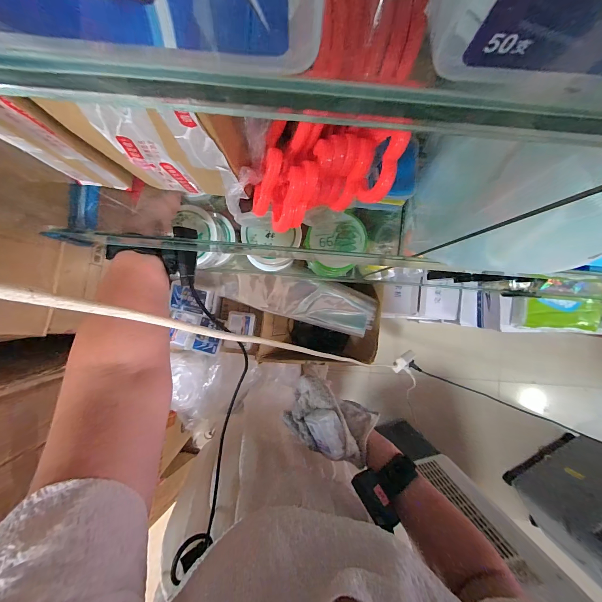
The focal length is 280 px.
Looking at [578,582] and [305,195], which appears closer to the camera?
[305,195]

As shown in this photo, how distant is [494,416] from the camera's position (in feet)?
4.155

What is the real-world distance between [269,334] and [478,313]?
66.7cm

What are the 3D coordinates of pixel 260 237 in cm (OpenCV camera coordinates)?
(-6.5, -10.1, 45.1)

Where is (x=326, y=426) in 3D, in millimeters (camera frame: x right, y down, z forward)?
(39, 190, 431)

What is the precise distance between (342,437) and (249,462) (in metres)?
0.193

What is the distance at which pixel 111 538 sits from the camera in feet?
0.555

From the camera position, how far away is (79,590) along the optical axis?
145 mm

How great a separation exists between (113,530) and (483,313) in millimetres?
982

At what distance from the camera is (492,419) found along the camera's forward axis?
4.190 feet

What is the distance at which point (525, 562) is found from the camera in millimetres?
581

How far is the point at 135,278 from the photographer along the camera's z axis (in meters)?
0.305

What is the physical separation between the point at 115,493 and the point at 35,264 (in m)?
0.402

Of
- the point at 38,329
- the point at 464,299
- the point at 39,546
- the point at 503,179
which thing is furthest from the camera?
the point at 464,299

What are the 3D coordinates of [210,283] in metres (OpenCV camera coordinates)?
(-0.215, -0.041, 0.676)

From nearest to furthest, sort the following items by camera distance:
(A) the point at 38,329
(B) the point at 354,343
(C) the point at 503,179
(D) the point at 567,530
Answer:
(C) the point at 503,179 → (A) the point at 38,329 → (B) the point at 354,343 → (D) the point at 567,530

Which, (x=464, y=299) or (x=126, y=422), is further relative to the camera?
(x=464, y=299)

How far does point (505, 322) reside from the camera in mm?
805

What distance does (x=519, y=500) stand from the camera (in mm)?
1260

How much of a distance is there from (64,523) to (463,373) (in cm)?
171.1

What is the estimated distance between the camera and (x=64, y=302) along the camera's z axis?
0.149 m

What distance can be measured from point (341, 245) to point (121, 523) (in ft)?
1.337

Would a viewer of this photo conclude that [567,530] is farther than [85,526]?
Yes
